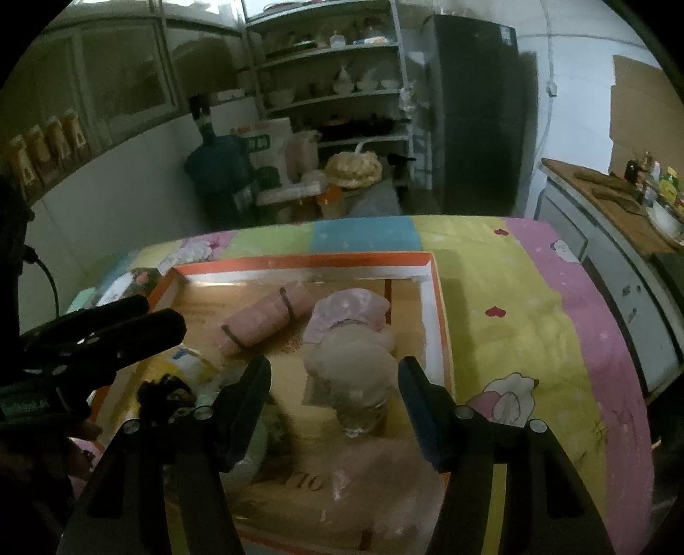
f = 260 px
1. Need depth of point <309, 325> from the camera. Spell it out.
nineteen centimetres
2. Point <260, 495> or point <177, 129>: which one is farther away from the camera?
point <177, 129>
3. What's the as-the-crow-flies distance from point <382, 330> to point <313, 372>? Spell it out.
six centimetres
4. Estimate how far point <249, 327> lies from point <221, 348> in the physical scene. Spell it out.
three centimetres
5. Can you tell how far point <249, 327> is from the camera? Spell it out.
twenty-one centimetres
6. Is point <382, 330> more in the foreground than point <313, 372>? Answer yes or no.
no
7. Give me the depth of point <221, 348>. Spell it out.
nineteen centimetres
